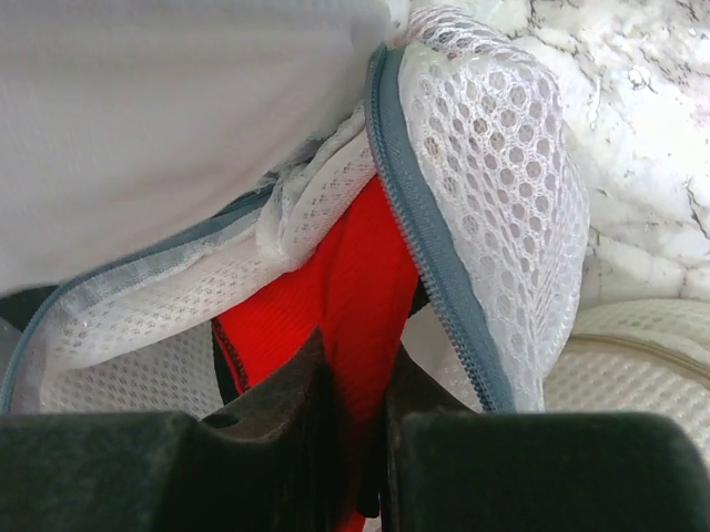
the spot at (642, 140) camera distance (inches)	7.4
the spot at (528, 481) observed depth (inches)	1.2
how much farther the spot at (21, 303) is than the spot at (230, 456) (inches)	11.0
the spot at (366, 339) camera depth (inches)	4.0
